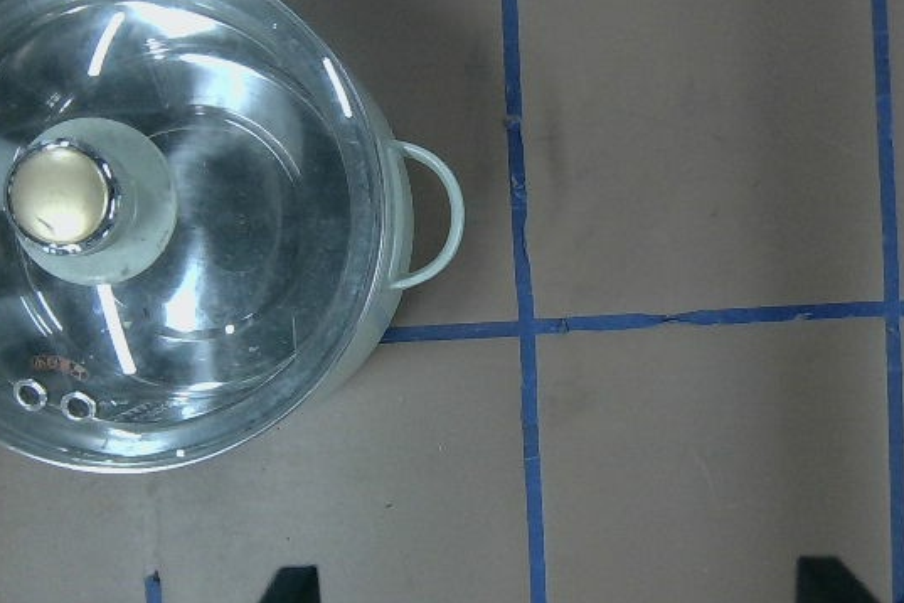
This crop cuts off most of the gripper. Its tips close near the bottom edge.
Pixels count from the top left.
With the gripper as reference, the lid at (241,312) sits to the left.
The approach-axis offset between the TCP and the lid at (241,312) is 276 millimeters.
